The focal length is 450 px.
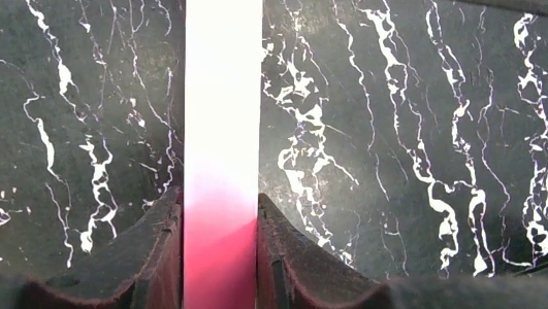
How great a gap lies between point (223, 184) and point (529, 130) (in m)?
0.503

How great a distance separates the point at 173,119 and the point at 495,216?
371 millimetres

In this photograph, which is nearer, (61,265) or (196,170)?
(196,170)

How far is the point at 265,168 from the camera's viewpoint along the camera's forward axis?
0.459 m

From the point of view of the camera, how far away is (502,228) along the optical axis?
0.529m

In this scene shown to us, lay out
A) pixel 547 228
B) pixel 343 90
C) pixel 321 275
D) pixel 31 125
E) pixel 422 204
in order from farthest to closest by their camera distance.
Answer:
pixel 547 228, pixel 422 204, pixel 343 90, pixel 31 125, pixel 321 275

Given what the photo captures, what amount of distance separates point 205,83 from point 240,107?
1.0cm

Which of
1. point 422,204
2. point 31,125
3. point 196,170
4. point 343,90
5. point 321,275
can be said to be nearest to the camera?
point 321,275

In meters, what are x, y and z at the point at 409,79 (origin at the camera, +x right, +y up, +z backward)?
(0.139, 0.079, -0.482)

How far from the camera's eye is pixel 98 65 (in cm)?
41.1

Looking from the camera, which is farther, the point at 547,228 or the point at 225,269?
the point at 547,228

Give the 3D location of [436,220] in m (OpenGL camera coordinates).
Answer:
(0.175, -0.072, -0.509)

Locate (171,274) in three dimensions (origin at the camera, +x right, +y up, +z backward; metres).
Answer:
(-0.023, -0.027, -0.099)

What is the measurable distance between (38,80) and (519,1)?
403mm

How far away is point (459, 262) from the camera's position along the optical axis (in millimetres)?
522

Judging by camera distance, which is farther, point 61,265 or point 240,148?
point 61,265

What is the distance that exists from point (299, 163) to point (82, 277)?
1.300 feet

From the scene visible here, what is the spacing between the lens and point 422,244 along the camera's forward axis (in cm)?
50.9

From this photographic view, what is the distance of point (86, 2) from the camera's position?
40.1 cm

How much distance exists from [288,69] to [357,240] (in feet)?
0.645

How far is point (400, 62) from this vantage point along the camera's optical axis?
0.478m

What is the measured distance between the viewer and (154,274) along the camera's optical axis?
7.7 cm

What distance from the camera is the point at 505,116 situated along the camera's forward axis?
0.512 metres
